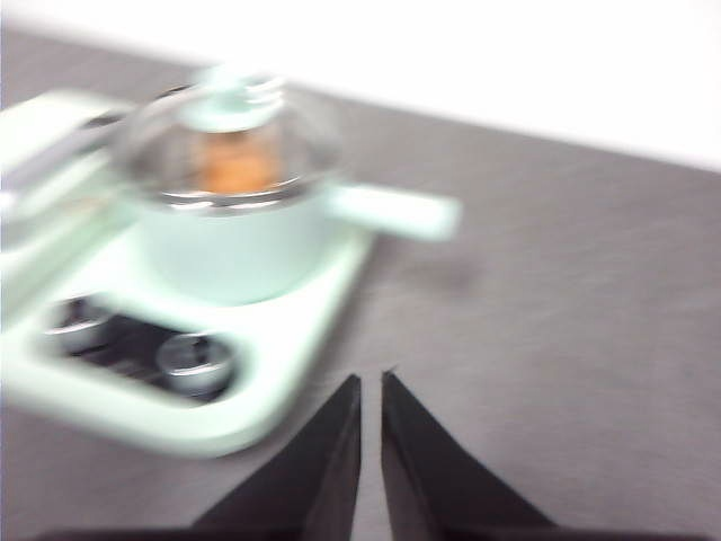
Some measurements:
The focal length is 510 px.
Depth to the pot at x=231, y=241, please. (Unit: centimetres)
32.1
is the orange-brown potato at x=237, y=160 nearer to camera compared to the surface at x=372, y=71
Yes.
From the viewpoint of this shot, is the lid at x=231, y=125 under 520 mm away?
Yes.
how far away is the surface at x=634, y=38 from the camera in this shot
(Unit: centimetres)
61.7
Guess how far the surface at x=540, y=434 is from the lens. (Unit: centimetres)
36.6
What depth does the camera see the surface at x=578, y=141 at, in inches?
27.4
